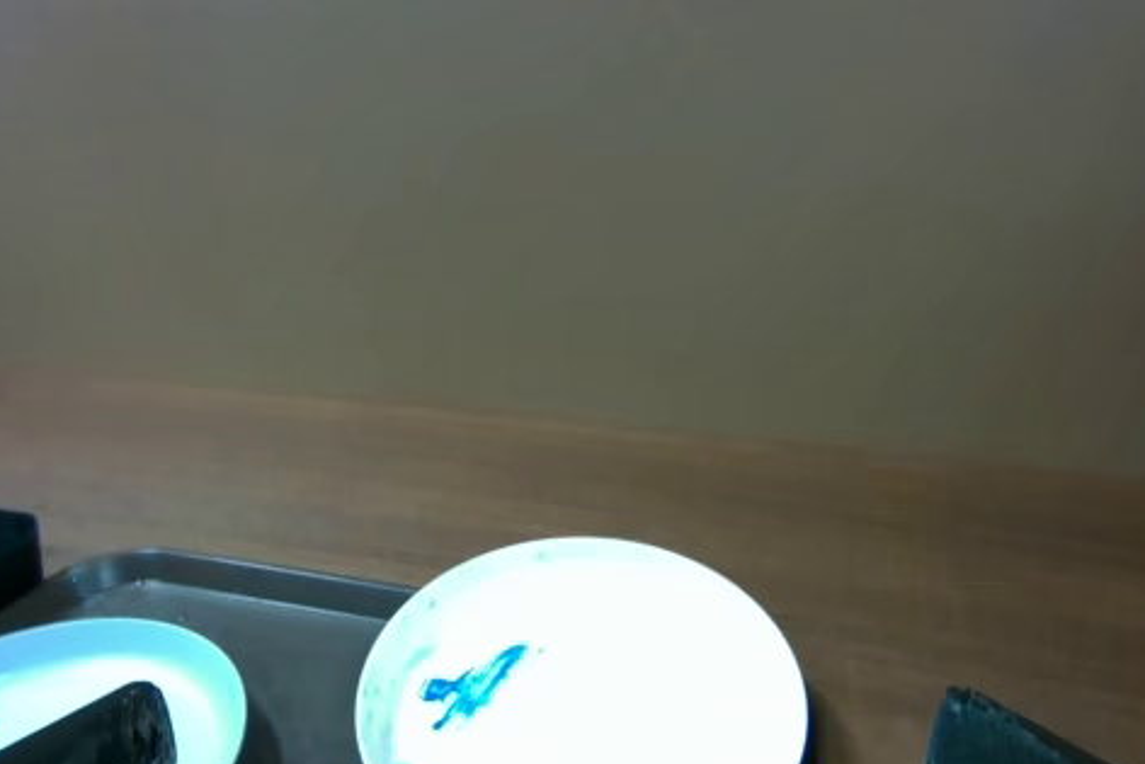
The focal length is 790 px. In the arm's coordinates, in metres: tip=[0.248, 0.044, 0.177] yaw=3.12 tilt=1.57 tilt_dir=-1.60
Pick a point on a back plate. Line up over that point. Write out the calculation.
Back plate: pixel (583, 704)
Spot straight below the gripper: below the picture
Offset right in the picture ≈ 0.012 m
Offset up in the picture ≈ 0.190 m
Picture right, in the arm's axes = (cos(yaw), sin(yaw)) = (cos(3.12), sin(3.12)) = (-1.000, 0.022)
Picture up, in the arm's axes = (-sin(yaw), cos(yaw)) = (-0.022, -1.000)
Move = offset right × picture right + offset up × picture up = 0.012 × (-1.000, 0.022) + 0.190 × (-0.022, -1.000) = (-0.016, -0.190) m
New position = tip + move = (0.248, 0.044) + (-0.016, -0.190) = (0.232, -0.146) m
Length of the move = √((-0.016)² + (-0.190)²) = 0.191 m
Lined up before the move (within 0.02 m)? 0.191 ≥ 0.02, so no
